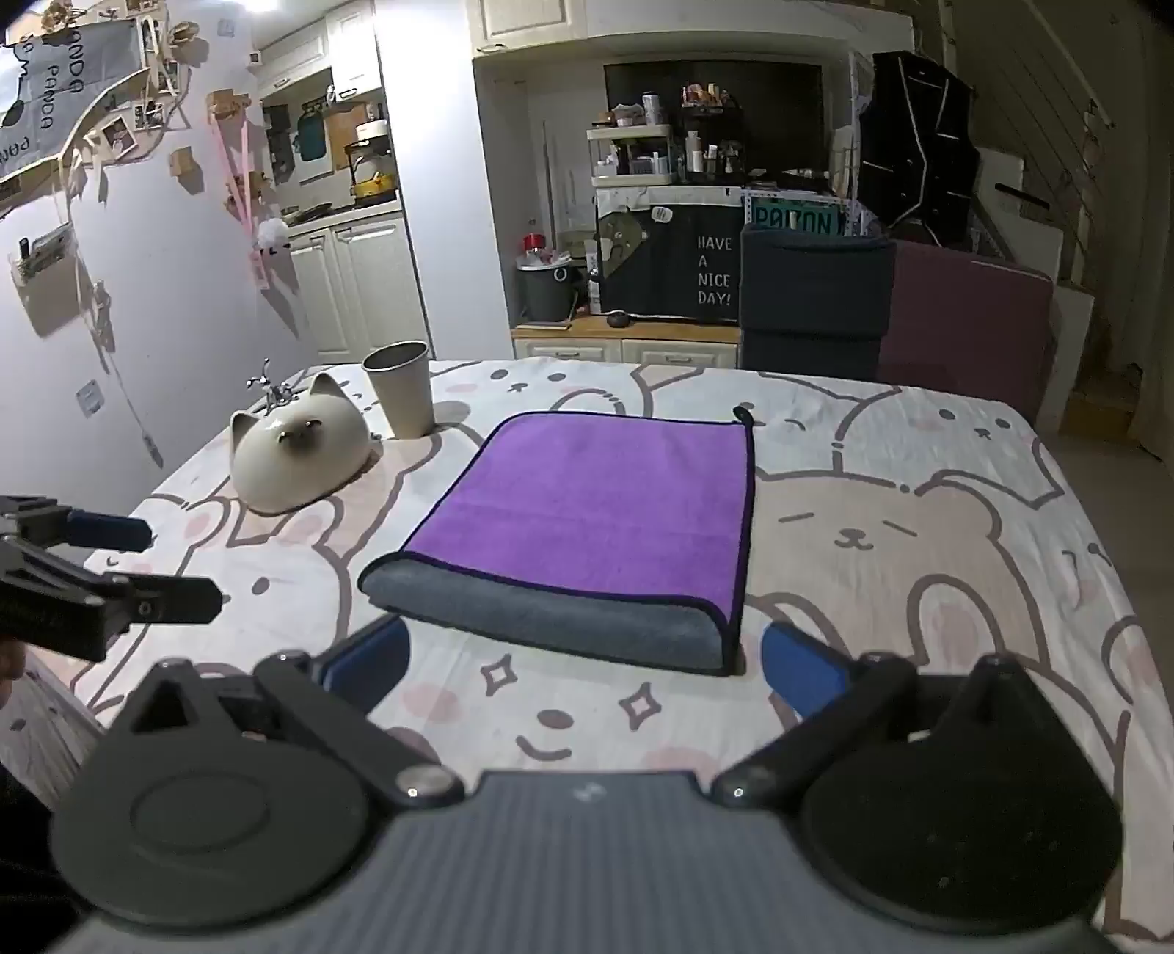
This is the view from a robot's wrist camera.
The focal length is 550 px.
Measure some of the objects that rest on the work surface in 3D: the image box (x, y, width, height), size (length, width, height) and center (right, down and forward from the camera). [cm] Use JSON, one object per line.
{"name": "purple towel", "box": [360, 412, 394, 259], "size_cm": [31.5, 29.0, 2.1], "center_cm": [0.0, 2.3, 49.8]}

